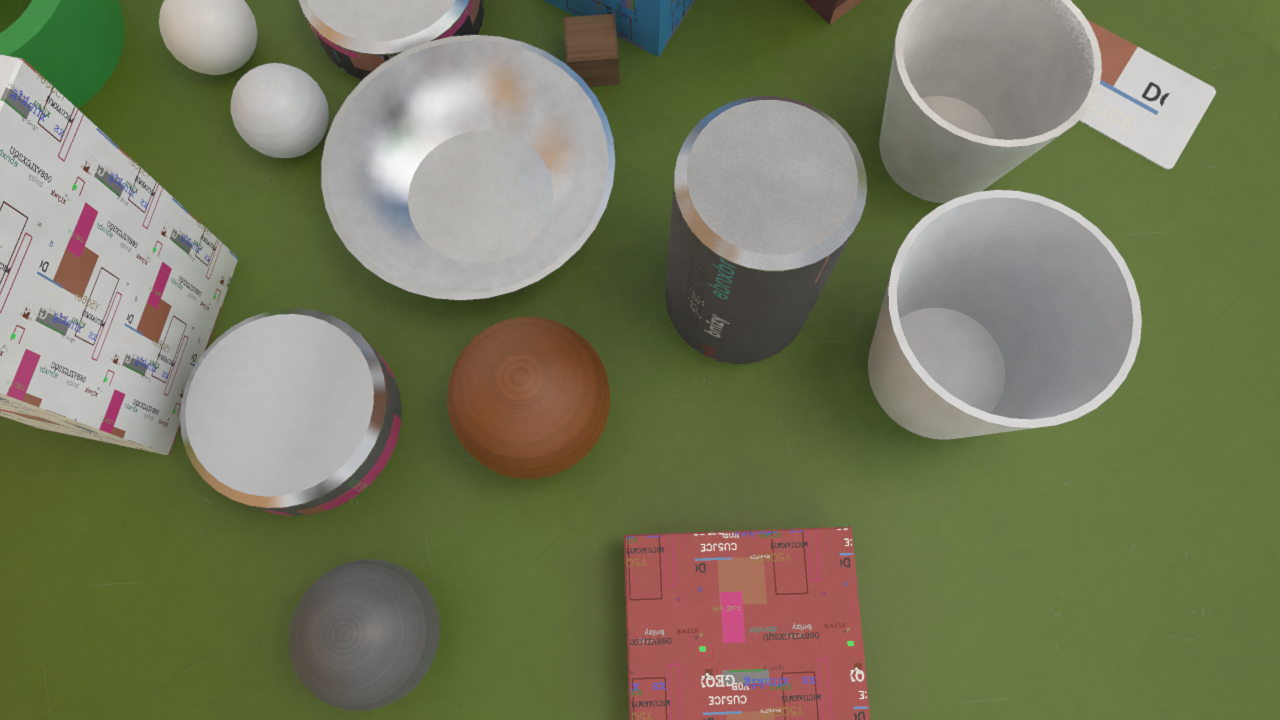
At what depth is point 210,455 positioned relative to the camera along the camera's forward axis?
0.376 m

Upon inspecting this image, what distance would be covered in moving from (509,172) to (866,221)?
0.172 meters

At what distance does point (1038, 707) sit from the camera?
15.06 inches

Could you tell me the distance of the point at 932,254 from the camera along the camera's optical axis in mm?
377

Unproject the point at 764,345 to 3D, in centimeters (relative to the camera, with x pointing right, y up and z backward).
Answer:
(5.3, 0.6, -39.4)

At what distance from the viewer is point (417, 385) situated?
42.0 centimetres

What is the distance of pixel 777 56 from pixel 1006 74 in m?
0.109

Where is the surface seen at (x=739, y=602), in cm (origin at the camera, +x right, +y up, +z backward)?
(3.9, -9.6, -36.7)

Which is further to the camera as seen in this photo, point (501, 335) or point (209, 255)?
point (209, 255)

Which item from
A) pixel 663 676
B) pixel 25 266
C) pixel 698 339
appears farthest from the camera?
pixel 698 339

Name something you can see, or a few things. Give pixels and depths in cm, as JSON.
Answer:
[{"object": "cube", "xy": [593, 48], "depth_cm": 44.1}, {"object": "cup", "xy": [982, 90], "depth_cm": 44.5}]

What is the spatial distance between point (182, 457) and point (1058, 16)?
42.3 cm

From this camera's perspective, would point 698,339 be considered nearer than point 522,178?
Yes

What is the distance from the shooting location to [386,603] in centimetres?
34.4

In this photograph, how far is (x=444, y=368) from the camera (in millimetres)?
423

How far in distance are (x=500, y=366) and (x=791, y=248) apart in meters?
0.120

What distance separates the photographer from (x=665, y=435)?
0.414 metres

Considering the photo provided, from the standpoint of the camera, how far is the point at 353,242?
1.316 feet
